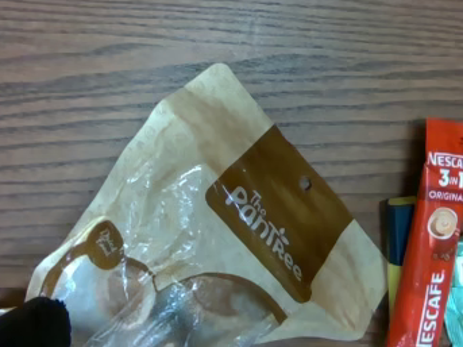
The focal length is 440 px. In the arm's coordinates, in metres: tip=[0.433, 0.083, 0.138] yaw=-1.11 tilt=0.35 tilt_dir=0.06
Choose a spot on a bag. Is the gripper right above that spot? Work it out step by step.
Bag: at (218, 257)
Going straight down, the gripper lands at: (246, 212)
Error right in the image ≈ -0.013 m
Error up in the image ≈ -0.022 m
Image right, in the arm's axes = (cos(yaw), sin(yaw)) = (cos(-1.11), sin(-1.11)) = (0.445, -0.896)
Image up, in the arm's axes = (-sin(yaw), cos(yaw)) = (0.896, 0.445)
Move = error right × image right + error up × image up = -0.013 × (0.445, -0.896) + (-0.022) × (0.896, 0.445) = (-0.025, 0.002) m
New position = tip + move = (0.433, 0.083) + (-0.025, 0.002) = (0.408, 0.085) m
Distance to move = √((-0.025)² + 0.002²) = 0.025 m
Lined up (within 0.02 m)? 0.025 ≥ 0.02, so no
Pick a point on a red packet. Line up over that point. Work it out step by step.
Red packet: at (436, 226)
Going straight down, the gripper lands at: (246, 212)
Error right in the image ≈ 0.097 m
Error up in the image ≈ -0.011 m
Image right, in the arm's axes = (cos(yaw), sin(yaw)) = (cos(-1.11), sin(-1.11)) = (0.445, -0.896)
Image up, in the arm's axes = (-sin(yaw), cos(yaw)) = (0.896, 0.445)
Move = error right × image right + error up × image up = 0.097 × (0.445, -0.896) + (-0.011) × (0.896, 0.445) = (0.033, -0.092) m
New position = tip + move = (0.433, 0.083) + (0.033, -0.092) = (0.466, -0.009) m
Distance to move = √(0.033² + (-0.092)²) = 0.098 m
Already lined up (within 0.02 m)? 0.098 ≥ 0.02, so no
